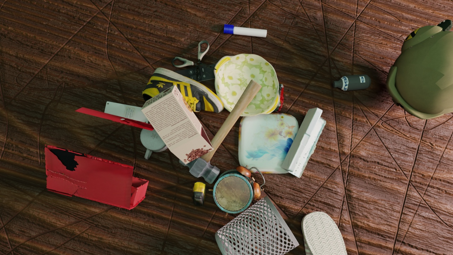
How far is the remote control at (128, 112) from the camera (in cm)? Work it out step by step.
Edges: (104, 109), (147, 119)
True span across the view ≈ 13.5 cm
Apparent span = √((147 - 104)² + (119 - 109)²) = 44 px
Focal length ≈ 320 px
Distance = focal length · true span / apparent span = 320 · 13.5 / 44 = 98.2 cm
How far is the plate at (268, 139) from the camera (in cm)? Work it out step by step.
Edges: (238, 129), (298, 129)
True span across the view ≈ 18.2 cm
Apparent span = 298 - 238 = 60 px
Distance = focal length · true span / apparent span = 320 · 18.2 / 60 = 97.1 cm
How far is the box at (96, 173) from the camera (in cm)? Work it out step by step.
Edges: (44, 166), (146, 192)
True span across the view ≈ 25.6 cm
Apparent span = √((146 - 44)² + (192 - 166)²) = 105 px
Distance = focal length · true span / apparent span = 320 · 25.6 / 105 = 78.0 cm
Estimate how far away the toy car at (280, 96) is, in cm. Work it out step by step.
Edges: (282, 84), (276, 112)
True span across the view ≈ 8.8 cm
Apparent span = √((282 - 276)² + (112 - 84)²) = 29 px
Distance = focal length · true span / apparent span = 320 · 8.8 / 29 = 97.1 cm
